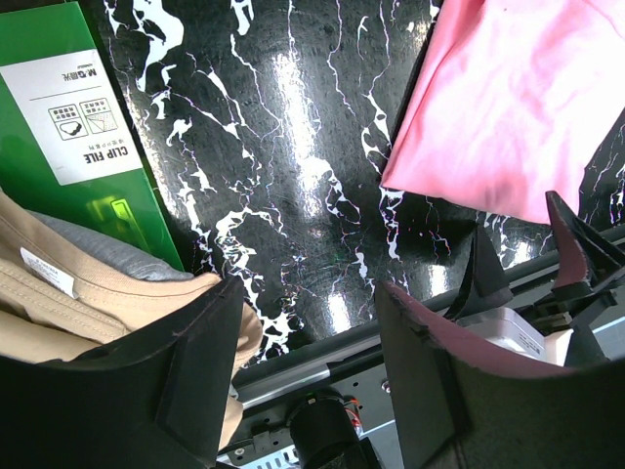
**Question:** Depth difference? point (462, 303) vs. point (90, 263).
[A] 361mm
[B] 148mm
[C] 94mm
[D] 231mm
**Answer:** [C]

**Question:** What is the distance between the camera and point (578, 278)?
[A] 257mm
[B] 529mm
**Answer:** [A]

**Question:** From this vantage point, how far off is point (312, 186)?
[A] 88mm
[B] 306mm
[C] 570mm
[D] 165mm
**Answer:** [B]

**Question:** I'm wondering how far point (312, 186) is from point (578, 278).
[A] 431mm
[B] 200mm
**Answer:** [B]

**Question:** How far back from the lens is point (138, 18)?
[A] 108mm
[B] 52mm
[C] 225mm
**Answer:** [C]

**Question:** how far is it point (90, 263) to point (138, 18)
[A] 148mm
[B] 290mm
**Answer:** [A]

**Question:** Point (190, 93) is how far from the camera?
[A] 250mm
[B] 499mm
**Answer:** [A]

